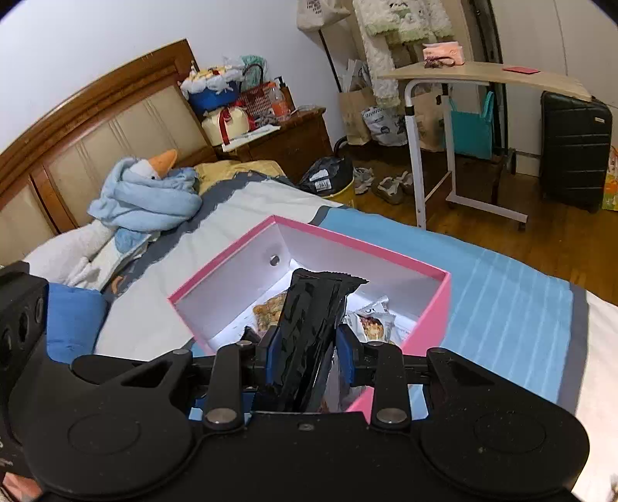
Query: What's the depth of the packet at (313, 317) in this frame?
[1] 31.3 cm
[2] 7.2 cm
[3] 15.0 cm
[4] 3.4 cm
Result: [3]
Query: distance from the blue plush goose at (147, 193) to the packet at (313, 317)?
[1] 8.1 cm
[2] 76.6 cm
[3] 36.2 cm
[4] 17.1 cm
Result: [2]
Query: How far away does the surface at (202, 319) sit from the point where this was shot?
[1] 20.2 cm
[2] 5.0 cm
[3] 10.0 cm
[4] 40.7 cm
Result: [4]
Query: Could you estimate how far the pink box at (347, 241) is from the camera?
[1] 34.2 cm
[2] 17.5 cm
Result: [1]
Query: depth of the wheeled side table at (483, 73)
[1] 29.6 cm
[2] 80.2 cm
[3] 132.1 cm
[4] 48.7 cm
Result: [4]
Query: what is distance of the blue plush goose at (147, 193) to the camera
[1] 71.6 cm
[2] 116.5 cm
Result: [1]
Query: Estimate depth: the surface at (173, 298).
[1] 17.5 cm
[2] 36.2 cm
Result: [2]
